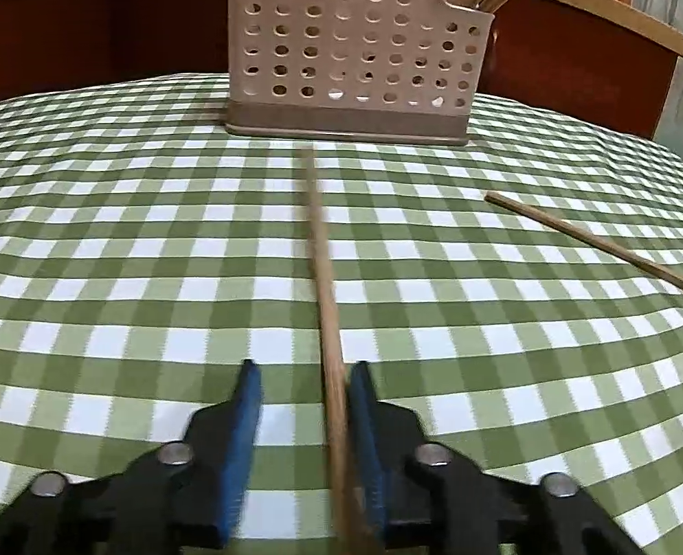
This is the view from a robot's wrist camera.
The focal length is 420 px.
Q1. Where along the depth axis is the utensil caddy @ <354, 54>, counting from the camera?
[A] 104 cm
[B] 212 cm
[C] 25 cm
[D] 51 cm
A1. C

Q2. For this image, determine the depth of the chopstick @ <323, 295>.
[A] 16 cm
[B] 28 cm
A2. A

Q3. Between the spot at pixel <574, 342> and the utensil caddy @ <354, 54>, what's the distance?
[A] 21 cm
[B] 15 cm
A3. A

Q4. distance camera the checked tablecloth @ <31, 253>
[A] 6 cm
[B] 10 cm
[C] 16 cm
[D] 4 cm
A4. C

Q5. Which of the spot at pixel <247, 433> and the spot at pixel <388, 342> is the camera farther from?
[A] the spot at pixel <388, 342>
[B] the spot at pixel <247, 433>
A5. A

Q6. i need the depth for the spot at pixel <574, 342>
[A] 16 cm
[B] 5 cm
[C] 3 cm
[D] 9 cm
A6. A

